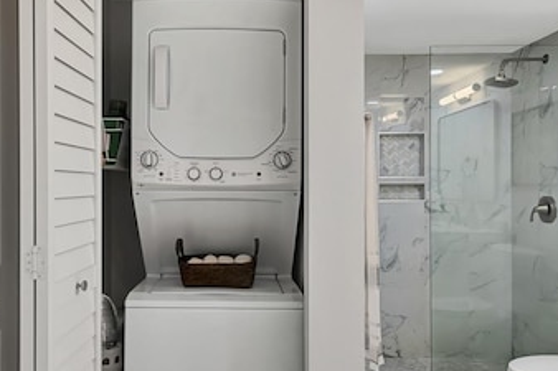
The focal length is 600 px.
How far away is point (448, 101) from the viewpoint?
3.42 metres

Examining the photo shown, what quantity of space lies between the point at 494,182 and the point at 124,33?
2135 millimetres

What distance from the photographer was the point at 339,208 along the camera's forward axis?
1.95 metres

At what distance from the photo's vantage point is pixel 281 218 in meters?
2.48

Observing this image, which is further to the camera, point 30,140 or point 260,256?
point 260,256

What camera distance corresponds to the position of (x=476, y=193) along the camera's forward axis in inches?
134

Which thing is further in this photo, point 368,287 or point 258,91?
point 368,287

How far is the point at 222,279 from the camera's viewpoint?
7.61ft

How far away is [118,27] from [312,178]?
5.19 ft

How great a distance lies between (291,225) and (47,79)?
1.31 metres

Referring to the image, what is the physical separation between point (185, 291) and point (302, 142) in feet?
2.34

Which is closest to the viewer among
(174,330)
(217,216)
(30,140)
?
(30,140)

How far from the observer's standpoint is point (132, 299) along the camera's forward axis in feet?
6.90

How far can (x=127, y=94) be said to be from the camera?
3011mm

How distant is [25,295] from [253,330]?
0.90 meters

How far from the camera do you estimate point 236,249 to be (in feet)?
8.42

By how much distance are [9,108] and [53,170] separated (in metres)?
0.35

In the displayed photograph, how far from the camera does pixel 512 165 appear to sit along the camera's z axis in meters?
3.38

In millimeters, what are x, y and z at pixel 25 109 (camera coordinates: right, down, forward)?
(-601, -180, 1385)

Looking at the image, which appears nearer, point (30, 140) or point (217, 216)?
point (30, 140)

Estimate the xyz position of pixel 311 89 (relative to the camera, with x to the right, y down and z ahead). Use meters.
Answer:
(0.10, -0.31, 1.95)

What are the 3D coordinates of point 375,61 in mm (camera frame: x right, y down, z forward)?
(674, -871, 4280)

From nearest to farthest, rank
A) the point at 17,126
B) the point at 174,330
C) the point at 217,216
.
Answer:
the point at 17,126 → the point at 174,330 → the point at 217,216
